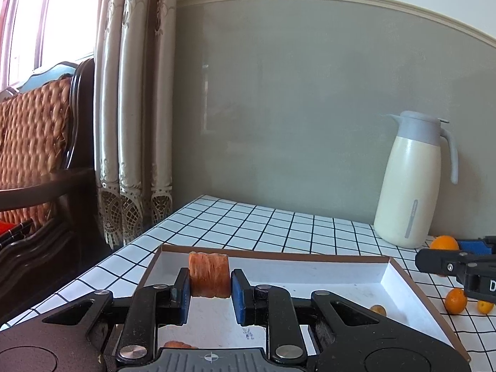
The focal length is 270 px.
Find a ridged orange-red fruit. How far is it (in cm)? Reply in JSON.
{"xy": [209, 274], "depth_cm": 14.0}
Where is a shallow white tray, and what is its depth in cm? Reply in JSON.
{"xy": [389, 268], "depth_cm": 31.9}
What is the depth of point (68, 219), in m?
0.681
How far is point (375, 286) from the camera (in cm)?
32.8
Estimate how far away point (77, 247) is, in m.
0.710
